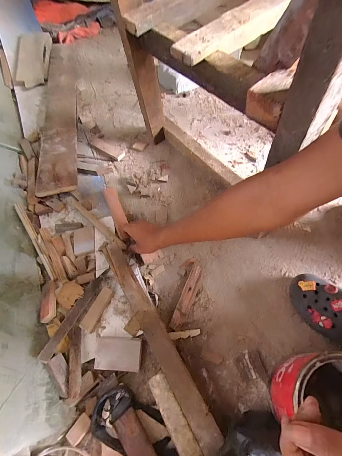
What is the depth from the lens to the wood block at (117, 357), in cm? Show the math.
Edges: (95, 354), (141, 354)
Real size across the view ~ 10.0 cm
Apparent size = 141 - 95 = 46 px
Focal length ~ 230 px
Depth = focal length * real size / apparent size = 230 * 10.0 / 46 = 50.0 cm
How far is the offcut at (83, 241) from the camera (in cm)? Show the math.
Edges: (83, 227), (83, 254)
Real size across the view ~ 7.4 cm
Apparent size = 254 - 227 = 27 px
Depth = focal length * real size / apparent size = 230 * 7.4 / 27 = 63.0 cm
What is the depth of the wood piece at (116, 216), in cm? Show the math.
Edges: (108, 187), (126, 238)
Real size across the view ~ 16.1 cm
Apparent size = sqrt((126 - 108)**2 + (238 - 187)**2) = 54 px
Depth = focal length * real size / apparent size = 230 * 16.1 / 54 = 68.6 cm
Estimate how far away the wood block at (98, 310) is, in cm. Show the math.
Edges: (110, 288), (84, 332)
Real size across the view ~ 12.1 cm
Apparent size = sqrt((110 - 84)**2 + (332 - 288)**2) = 51 px
Depth = focal length * real size / apparent size = 230 * 12.1 / 51 = 54.6 cm
